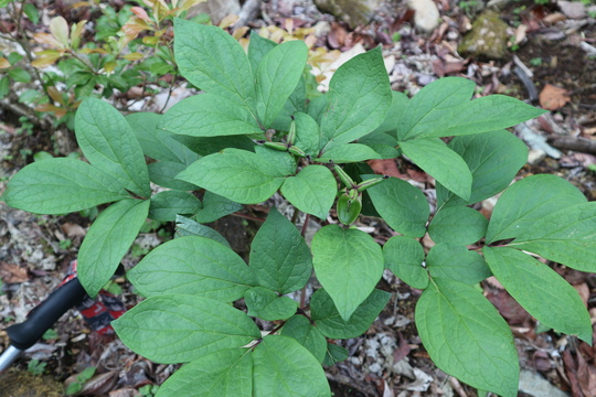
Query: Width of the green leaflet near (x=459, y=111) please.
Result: about 5cm
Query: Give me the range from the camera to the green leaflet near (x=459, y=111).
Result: about 46cm
